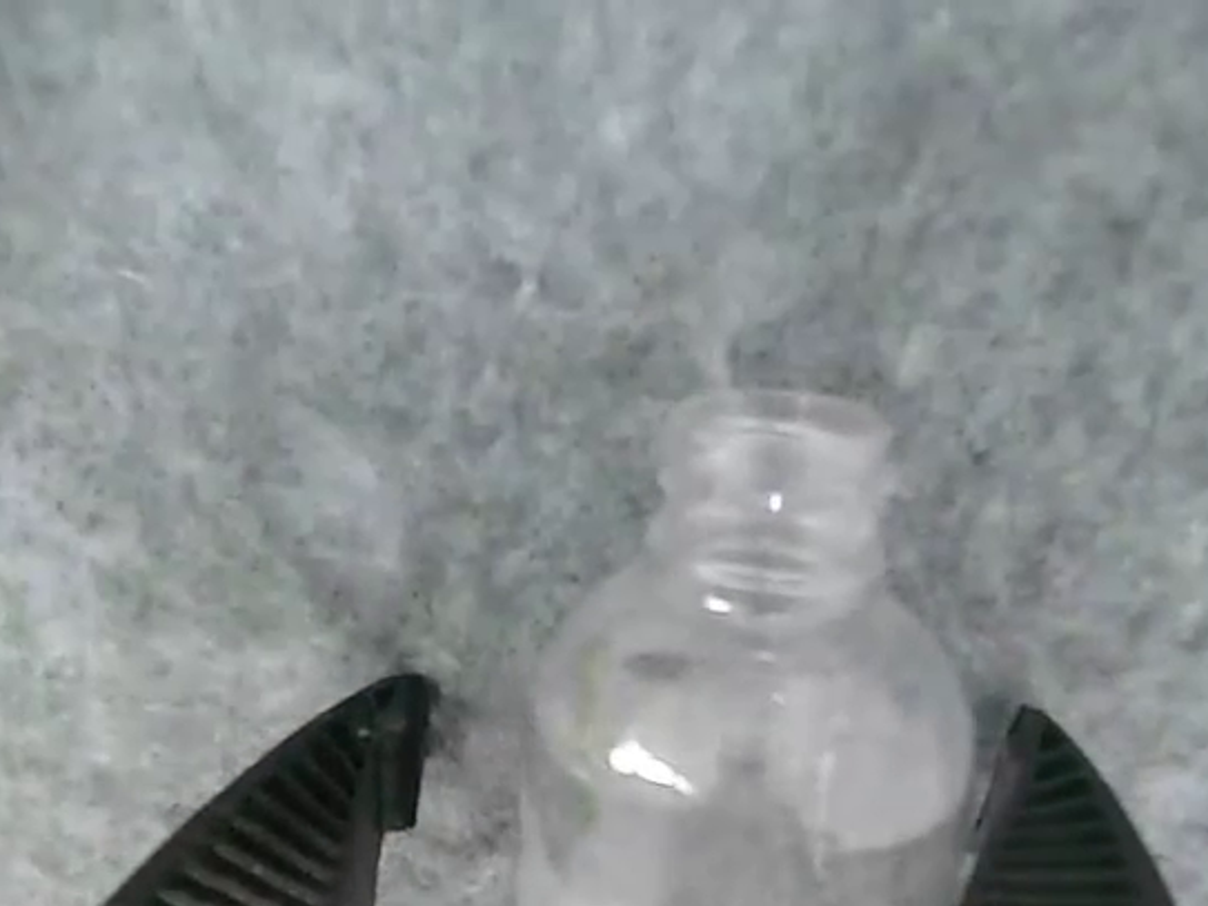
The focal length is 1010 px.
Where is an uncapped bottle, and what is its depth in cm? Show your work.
Pixel: (744, 757)
Endpoints: (528, 724), (977, 740)
Span in pixels = √((977 - 528)² + (740 - 724)²) = 449 px
Physical span ≈ 4.9 cm
Depth = focal length × physical span / span in pixels = 1010 × 4.9 / 449 = 11.0 cm
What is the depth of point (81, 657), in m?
0.117
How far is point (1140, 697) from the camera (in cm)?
11.4
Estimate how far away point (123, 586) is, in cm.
11.3
